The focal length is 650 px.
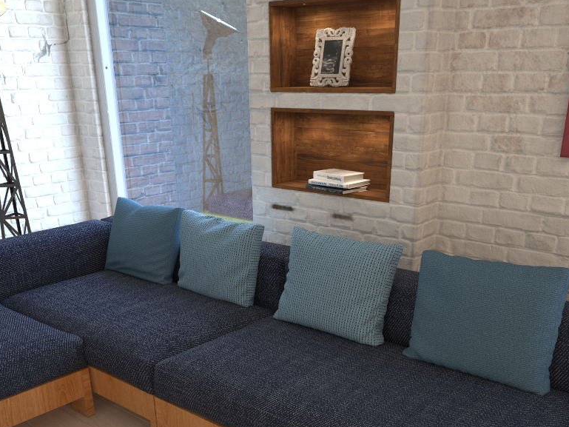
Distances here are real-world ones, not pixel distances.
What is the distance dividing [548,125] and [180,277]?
182 cm

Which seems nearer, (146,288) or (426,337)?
(426,337)

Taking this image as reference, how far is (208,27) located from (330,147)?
108 centimetres

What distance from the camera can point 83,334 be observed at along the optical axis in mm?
2782

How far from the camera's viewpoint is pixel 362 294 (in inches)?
99.5

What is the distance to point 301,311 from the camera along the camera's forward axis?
2680 mm

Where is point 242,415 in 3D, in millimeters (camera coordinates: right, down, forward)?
(-145, 684, 2132)

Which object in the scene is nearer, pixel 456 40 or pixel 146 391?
pixel 146 391

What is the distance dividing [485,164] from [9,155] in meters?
3.02

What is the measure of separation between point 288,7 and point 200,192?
1293 millimetres

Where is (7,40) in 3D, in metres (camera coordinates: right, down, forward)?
(-1.70, -1.03, 4.27)

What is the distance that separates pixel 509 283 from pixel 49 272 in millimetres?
2377

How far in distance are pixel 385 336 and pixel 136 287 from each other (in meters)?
1.36

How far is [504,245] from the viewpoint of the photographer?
276 centimetres

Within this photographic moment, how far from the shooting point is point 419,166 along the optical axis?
278 centimetres

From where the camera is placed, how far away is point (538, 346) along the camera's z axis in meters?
2.09

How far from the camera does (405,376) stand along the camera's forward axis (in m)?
2.22

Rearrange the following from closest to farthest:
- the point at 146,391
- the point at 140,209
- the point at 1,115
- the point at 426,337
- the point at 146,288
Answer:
the point at 426,337, the point at 146,391, the point at 146,288, the point at 140,209, the point at 1,115

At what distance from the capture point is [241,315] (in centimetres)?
293

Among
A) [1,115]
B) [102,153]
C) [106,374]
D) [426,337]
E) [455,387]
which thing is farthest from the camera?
[102,153]

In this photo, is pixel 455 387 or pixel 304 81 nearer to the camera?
pixel 455 387

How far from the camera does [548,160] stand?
8.55ft

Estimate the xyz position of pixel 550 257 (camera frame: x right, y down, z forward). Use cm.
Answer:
(107, 18, 264)
